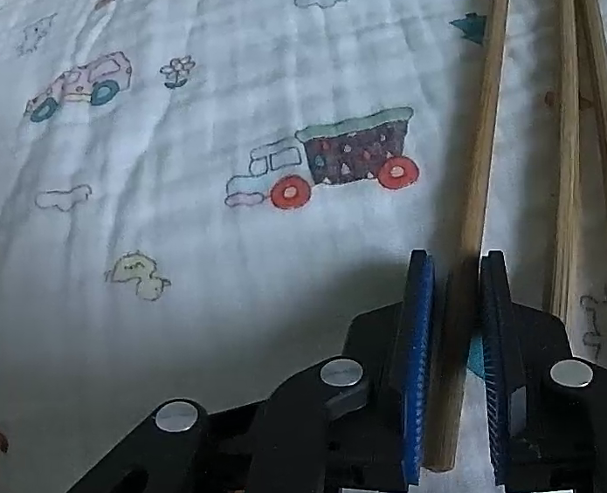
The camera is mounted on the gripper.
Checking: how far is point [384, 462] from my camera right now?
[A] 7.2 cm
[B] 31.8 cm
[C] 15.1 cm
A
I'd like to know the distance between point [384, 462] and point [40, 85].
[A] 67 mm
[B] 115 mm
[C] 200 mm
C
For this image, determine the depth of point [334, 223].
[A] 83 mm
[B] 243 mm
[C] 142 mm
C
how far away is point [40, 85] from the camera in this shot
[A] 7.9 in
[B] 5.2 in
A
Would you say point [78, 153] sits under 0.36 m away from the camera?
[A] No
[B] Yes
B
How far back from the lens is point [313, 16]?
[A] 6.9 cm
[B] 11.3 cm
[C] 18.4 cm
C
